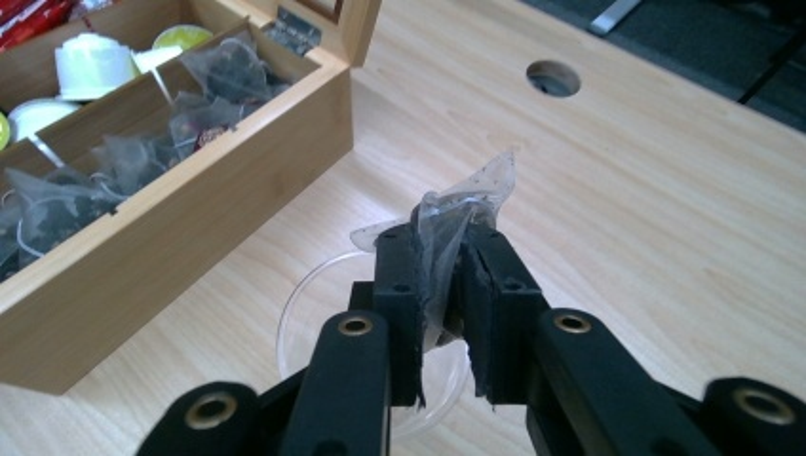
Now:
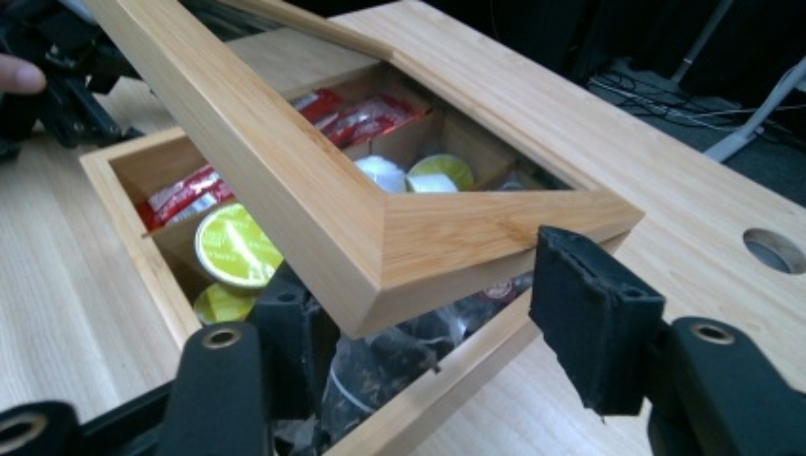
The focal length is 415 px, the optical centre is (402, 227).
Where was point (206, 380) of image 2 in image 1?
on the gripper
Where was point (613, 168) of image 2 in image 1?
[411, 22]
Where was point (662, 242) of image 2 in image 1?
[446, 86]
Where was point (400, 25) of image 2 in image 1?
out of view
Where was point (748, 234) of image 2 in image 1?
[537, 68]
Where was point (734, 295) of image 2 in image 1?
[504, 123]
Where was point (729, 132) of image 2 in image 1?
out of view
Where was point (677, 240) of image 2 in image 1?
[462, 82]
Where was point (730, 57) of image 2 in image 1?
out of view
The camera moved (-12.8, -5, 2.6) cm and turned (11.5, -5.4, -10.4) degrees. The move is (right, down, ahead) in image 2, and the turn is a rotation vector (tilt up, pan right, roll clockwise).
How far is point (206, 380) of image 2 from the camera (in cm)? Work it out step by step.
Same point in image 1: it moves with the camera, so can't triangulate
Depth: about 5.5 cm
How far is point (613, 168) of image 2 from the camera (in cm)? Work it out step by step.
Same point in image 1: (411, 22)
Lens distortion: small
Corrected for the turn = (411, 22) rotated by (-11.5, 5.4, 10.4) degrees = (476, 124)
Disparity in x = 476 - 613 = -137 px
Pixels from centre = 476 - 402 = 74 px
Depth = (focal length * move right - pixels from centre * move ahead) / disparity = (415 * (-12.8) - 74 * 2.6) / (-137) = (-5312 - 192.4) / (-137) = -5504.4 / (-137) = 40.2 cm
